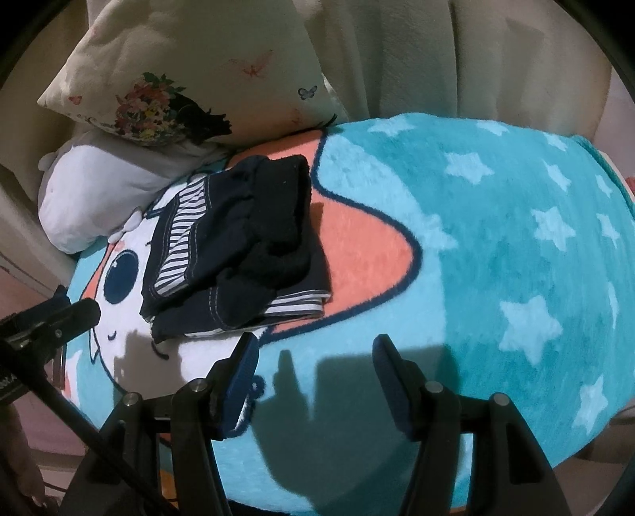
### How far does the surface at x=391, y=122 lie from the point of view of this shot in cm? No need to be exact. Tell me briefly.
I'd say 25 centimeters.

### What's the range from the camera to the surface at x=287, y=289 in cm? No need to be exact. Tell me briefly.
Depth: 17 centimeters.

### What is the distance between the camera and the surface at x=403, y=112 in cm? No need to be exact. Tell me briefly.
It's roughly 27 centimeters from the lens.

